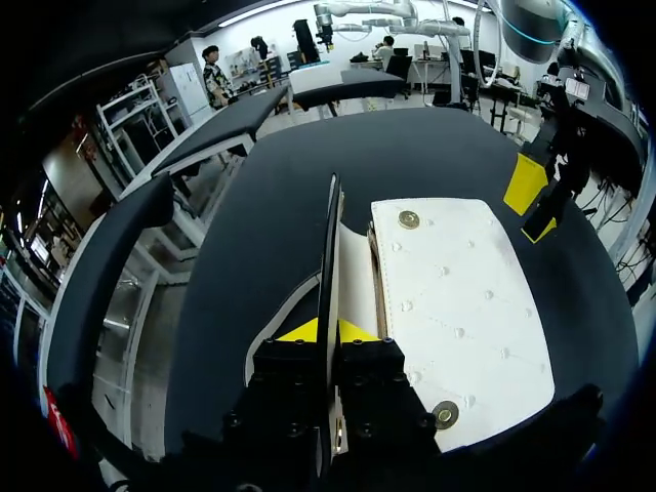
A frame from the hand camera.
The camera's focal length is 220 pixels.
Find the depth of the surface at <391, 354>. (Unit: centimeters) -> ~7.8cm
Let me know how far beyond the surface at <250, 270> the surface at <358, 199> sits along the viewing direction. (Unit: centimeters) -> ~4.3cm
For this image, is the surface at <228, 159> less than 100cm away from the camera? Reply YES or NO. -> NO
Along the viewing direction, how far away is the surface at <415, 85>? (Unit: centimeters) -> ~377.4cm
